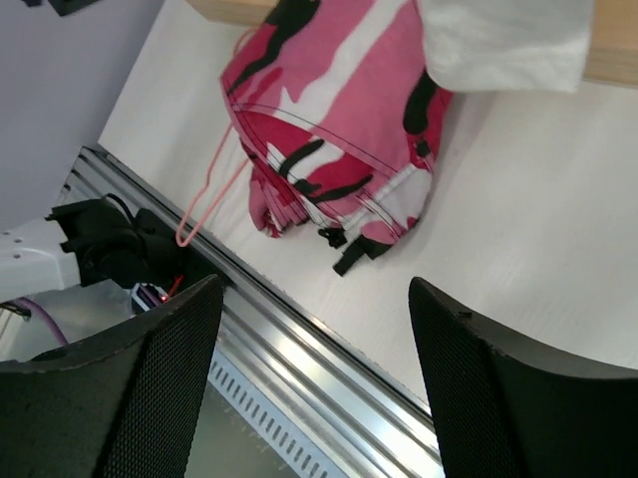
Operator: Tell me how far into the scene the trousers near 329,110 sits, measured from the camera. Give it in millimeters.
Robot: 320 millimeters from the camera.
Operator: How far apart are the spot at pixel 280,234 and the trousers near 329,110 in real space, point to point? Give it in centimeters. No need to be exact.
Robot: 16 centimeters
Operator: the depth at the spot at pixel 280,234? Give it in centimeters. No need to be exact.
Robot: I'd estimate 43 centimeters.
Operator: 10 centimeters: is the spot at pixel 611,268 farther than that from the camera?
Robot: yes
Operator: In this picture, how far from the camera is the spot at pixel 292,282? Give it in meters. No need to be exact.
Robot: The camera is 0.43 meters from the spot at pixel 292,282.
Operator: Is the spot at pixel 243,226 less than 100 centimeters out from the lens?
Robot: yes
